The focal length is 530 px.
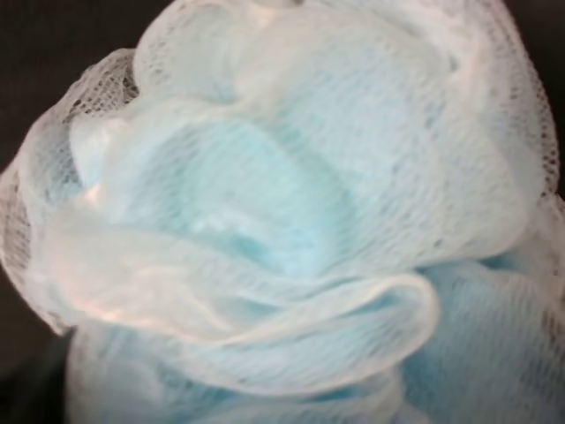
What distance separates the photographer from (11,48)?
177mm

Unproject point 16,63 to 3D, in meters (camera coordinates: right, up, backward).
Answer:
(-0.089, 0.050, -0.177)

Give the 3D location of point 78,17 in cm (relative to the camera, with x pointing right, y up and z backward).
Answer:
(-6.7, 6.3, -17.3)

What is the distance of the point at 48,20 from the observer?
175mm

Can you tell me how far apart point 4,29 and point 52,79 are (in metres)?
0.022

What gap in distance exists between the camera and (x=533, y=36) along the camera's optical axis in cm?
16.8

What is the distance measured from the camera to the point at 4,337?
0.191 m

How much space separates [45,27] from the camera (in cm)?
17.5

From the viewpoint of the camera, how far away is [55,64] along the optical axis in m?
0.176

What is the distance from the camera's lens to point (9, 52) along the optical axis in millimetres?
177

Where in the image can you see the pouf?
[282, 213]

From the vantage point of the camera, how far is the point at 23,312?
18.9 centimetres
